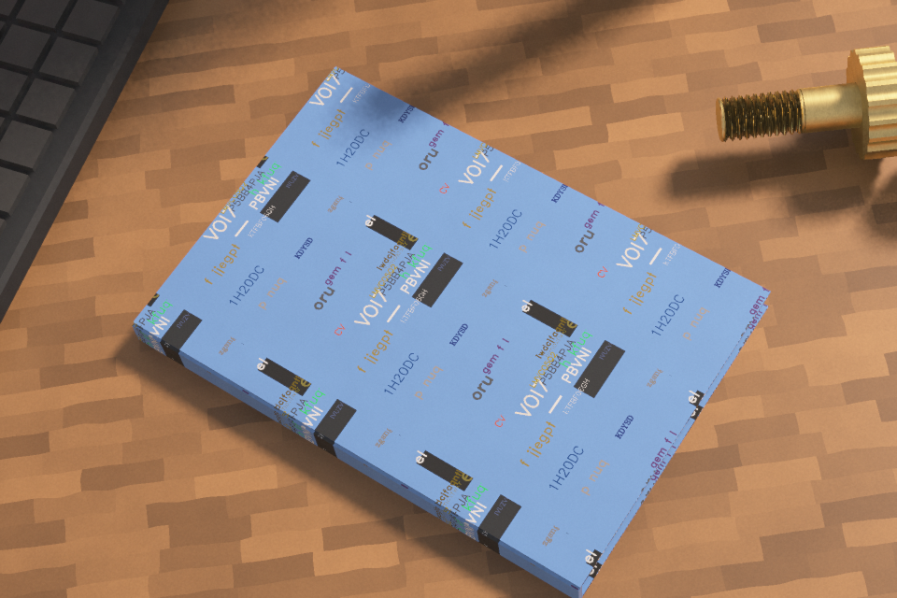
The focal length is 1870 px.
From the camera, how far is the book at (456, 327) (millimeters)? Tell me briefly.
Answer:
Looks like 626 millimetres.
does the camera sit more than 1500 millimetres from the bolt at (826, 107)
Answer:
no
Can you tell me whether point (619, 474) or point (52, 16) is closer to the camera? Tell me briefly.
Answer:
Point (619, 474) is in front.
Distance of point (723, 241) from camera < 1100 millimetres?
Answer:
yes
